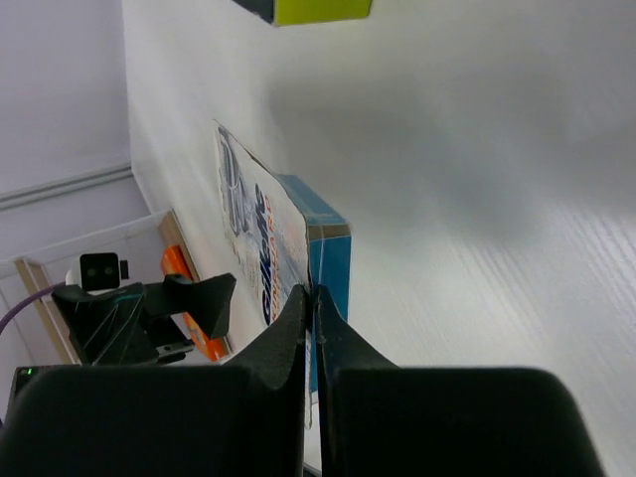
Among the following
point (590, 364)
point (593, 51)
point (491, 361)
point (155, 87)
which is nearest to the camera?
point (593, 51)

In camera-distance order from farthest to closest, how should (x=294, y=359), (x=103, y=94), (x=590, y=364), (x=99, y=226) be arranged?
(x=99, y=226)
(x=103, y=94)
(x=590, y=364)
(x=294, y=359)

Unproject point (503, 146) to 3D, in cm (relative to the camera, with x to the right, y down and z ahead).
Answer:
(7.6, -3.8, 15.7)

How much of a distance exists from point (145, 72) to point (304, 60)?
1.336 ft

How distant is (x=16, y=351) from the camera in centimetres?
80.5

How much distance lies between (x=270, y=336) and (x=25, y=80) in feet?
2.469

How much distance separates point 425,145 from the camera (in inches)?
7.45

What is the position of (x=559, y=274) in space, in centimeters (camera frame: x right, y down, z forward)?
(9.9, 1.4, 15.6)

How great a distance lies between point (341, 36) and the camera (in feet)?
0.689

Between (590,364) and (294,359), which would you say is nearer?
(294,359)

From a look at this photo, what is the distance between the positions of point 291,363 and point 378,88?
0.166m

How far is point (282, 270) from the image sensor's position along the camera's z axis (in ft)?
0.550

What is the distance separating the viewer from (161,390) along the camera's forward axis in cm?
3.2

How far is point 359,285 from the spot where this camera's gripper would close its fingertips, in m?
0.140

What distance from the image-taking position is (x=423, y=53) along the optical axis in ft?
0.563

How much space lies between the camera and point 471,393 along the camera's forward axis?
0.106 ft

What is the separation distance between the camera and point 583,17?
0.121 meters

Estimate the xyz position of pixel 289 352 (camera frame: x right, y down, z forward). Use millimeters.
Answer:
(-6, 24, 83)

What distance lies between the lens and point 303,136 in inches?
10.80

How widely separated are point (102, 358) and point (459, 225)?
0.933 feet

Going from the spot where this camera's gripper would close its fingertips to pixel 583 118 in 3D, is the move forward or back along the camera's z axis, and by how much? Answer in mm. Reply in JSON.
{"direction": "back", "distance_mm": 19}

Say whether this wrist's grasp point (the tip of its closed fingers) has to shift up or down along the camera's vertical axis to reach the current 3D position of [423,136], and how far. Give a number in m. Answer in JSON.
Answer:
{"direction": "up", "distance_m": 0.071}

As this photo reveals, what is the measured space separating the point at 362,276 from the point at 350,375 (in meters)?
0.244

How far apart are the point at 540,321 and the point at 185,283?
34.1 centimetres

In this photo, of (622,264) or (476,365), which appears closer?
(622,264)

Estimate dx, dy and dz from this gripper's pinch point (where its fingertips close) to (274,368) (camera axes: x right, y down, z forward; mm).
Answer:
(-6, 4, -75)

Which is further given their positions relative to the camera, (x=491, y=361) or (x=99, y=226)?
(x=99, y=226)
